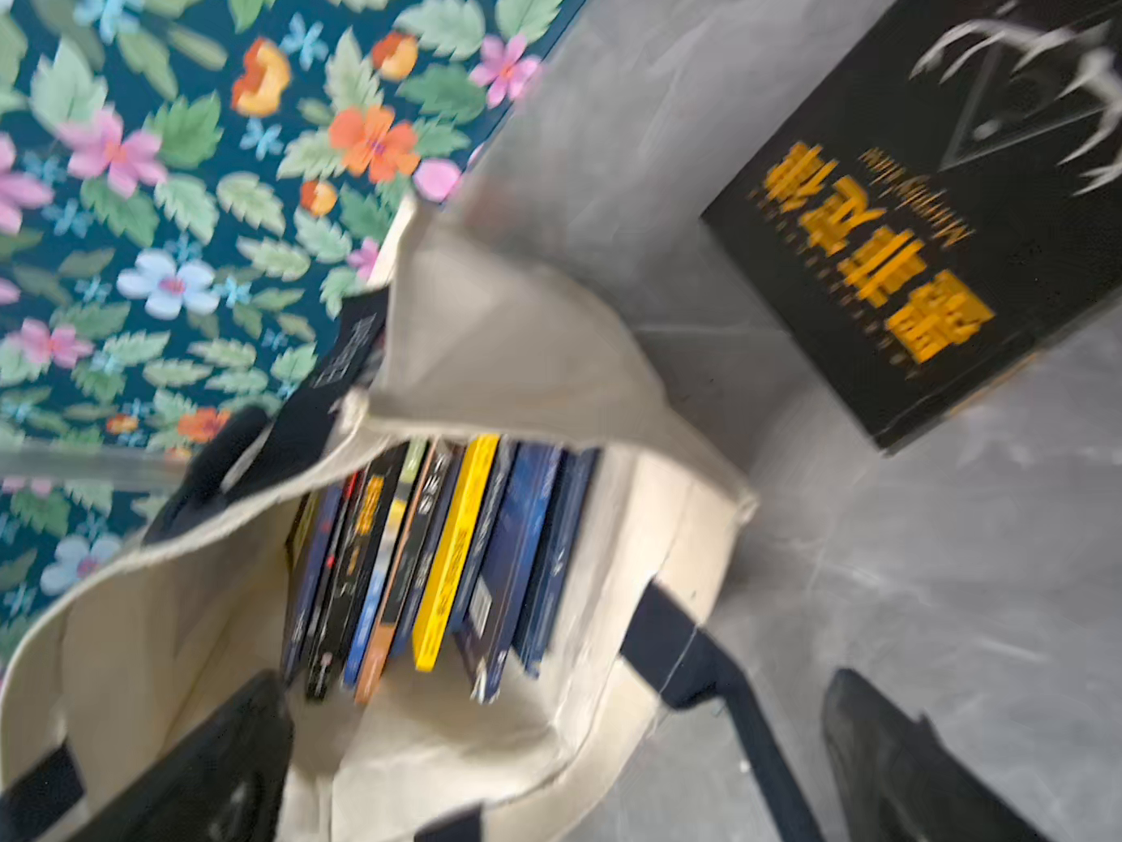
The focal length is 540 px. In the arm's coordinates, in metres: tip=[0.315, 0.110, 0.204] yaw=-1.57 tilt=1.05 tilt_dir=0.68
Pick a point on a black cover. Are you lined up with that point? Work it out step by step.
Black cover: pixel (999, 193)
Where the gripper would land if lowered straight down: (899, 621)
Offset right in the image ≈ 0.062 m
Offset up in the image ≈ 0.148 m
Image right, in the arm's axes = (cos(yaw), sin(yaw)) = (cos(-1.57), sin(-1.57)) = (0.001, -1.000)
Image up, in the arm's axes = (-sin(yaw), cos(yaw)) = (1.000, 0.001)
Move = offset right * image right + offset up * image up = 0.062 * (0.001, -1.000) + 0.148 * (1.000, 0.001) = (0.148, -0.062) m
Goal = tip + move = (0.315, 0.110) + (0.148, -0.062) = (0.463, 0.048) m
Distance to move = sqrt(0.148^2 + (-0.062)^2) = 0.160 m
Lined up (within 0.02 m)? 0.160 >= 0.02, so no
